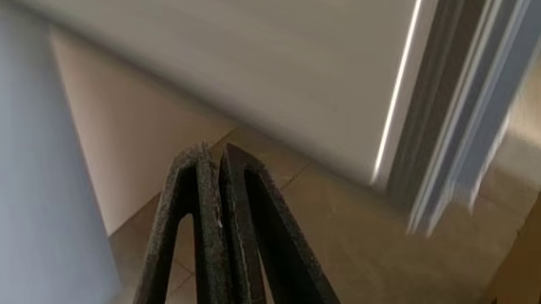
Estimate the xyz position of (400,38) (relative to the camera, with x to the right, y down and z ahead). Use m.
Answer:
(0.081, -0.073, 0.423)

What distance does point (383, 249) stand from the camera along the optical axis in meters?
1.43

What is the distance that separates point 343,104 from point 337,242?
38.58 inches

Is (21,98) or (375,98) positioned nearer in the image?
(375,98)

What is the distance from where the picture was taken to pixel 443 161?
1.598ft

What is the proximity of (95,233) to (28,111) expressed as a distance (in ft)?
1.13

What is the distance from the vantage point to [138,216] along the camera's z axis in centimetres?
137.4

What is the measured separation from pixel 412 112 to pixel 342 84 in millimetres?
54

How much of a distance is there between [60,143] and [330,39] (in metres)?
0.60

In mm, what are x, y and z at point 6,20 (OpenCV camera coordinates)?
(-331, -167, 741)

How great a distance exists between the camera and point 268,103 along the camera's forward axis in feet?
1.78

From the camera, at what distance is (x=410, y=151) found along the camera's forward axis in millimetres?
480

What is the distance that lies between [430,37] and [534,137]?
0.15 m

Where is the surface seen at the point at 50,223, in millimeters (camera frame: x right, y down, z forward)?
(-368, 118, 990)

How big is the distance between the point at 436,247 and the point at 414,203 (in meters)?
0.97

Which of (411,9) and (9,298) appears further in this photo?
(9,298)

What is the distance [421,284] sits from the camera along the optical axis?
1.37 metres

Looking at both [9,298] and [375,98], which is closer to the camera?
[375,98]

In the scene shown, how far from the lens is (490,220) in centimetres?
148.2

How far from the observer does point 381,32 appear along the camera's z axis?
42.8 cm

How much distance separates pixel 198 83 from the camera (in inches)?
22.91
